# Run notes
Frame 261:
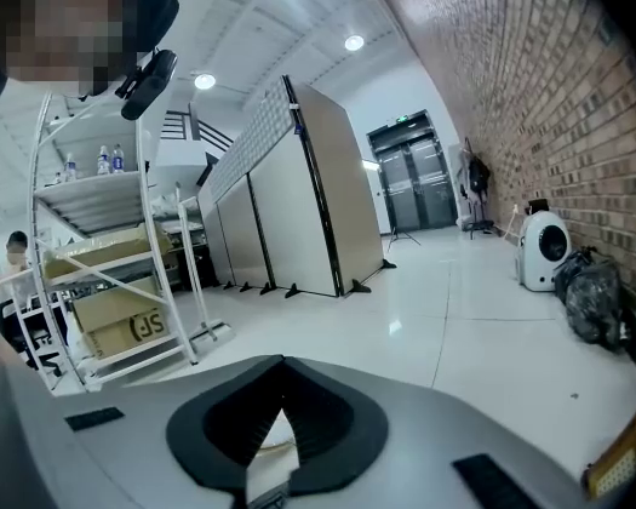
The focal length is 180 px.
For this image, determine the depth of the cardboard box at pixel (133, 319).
Roughly 0.54 m from the viewpoint.
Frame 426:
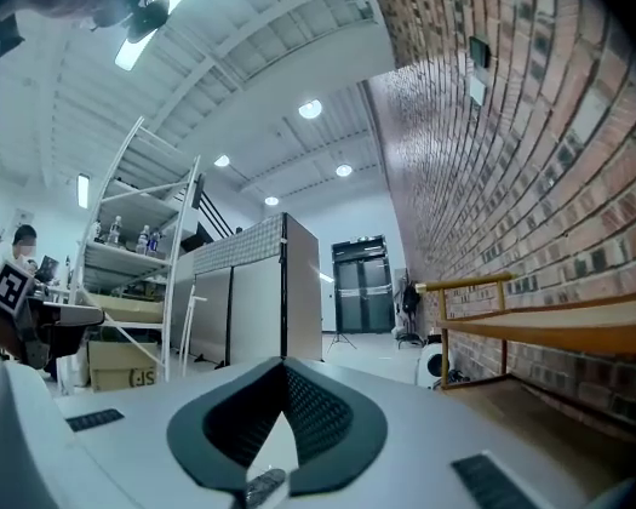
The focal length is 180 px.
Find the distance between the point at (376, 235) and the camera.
6.26 m or so.
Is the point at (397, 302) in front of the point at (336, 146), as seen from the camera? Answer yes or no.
yes
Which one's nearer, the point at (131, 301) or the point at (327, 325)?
The point at (131, 301), by the look of it.
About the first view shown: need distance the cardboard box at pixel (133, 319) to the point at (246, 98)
Around 7.24 m, point to point.
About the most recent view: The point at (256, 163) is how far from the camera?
Estimated at 5.93 m.
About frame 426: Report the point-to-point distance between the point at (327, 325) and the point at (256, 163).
Around 6.17 m, point to point.
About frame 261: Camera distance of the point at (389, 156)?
Close to 5.08 m.
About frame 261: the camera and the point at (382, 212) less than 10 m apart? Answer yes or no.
yes
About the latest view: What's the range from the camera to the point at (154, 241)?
Roughly 0.95 m from the viewpoint.
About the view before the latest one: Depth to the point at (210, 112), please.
I'd estimate 4.21 m.
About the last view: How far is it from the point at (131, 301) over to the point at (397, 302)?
My estimate is 4.05 m.
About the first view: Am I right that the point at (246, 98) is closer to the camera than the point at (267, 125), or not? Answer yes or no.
no
